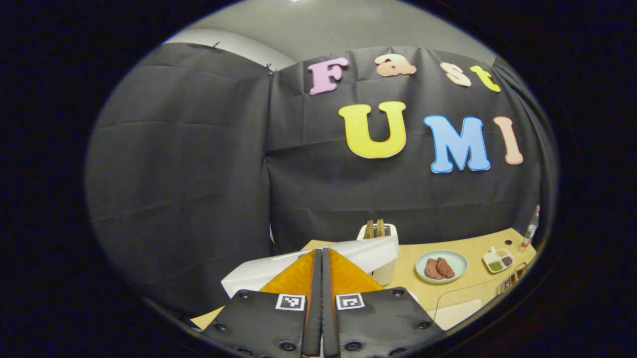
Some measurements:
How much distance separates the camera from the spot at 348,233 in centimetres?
78.3
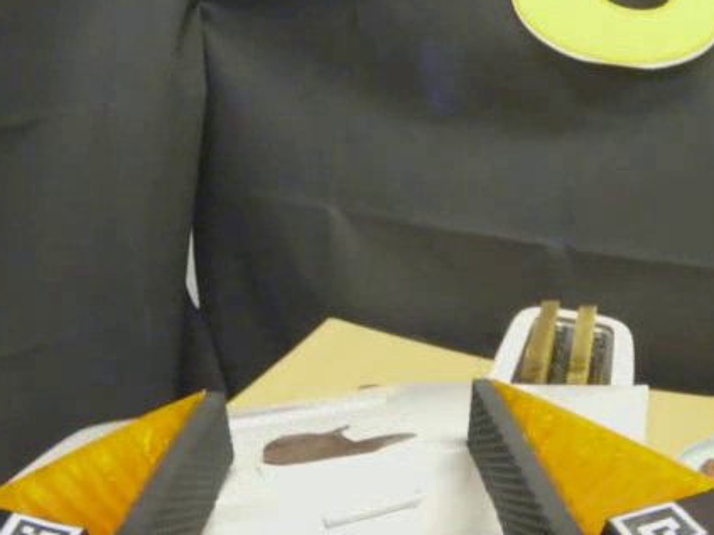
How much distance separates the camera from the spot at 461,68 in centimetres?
66.6
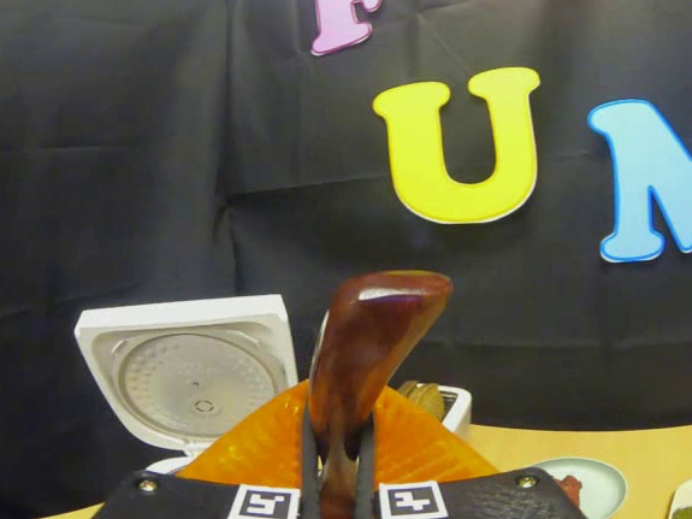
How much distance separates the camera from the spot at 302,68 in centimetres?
88.1
